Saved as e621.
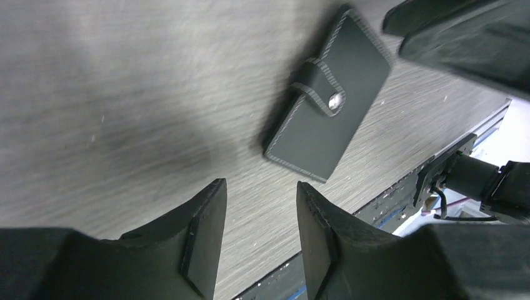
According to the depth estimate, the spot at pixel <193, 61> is 4.9 inches from the camera.
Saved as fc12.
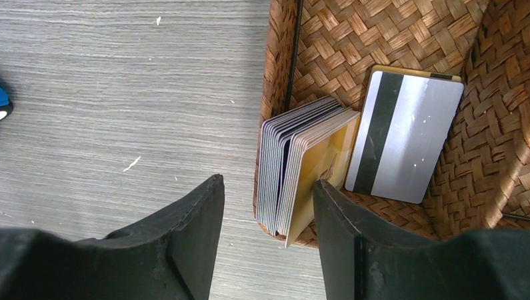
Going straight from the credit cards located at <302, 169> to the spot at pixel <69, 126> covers 9.0 inches.
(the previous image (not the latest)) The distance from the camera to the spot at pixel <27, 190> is 4.1 inches.
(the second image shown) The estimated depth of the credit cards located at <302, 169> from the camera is 5.1 inches.
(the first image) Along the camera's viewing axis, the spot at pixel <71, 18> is 3.6 inches out.
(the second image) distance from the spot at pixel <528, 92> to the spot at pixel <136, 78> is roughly 9.3 inches
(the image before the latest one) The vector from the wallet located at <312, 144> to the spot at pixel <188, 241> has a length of 4.9 inches.
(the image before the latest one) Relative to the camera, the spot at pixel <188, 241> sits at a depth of 3.0 inches.
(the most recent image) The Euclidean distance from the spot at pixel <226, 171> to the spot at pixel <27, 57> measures 7.3 inches.
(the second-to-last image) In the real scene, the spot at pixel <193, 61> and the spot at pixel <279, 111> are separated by 2.5 inches, point to point.
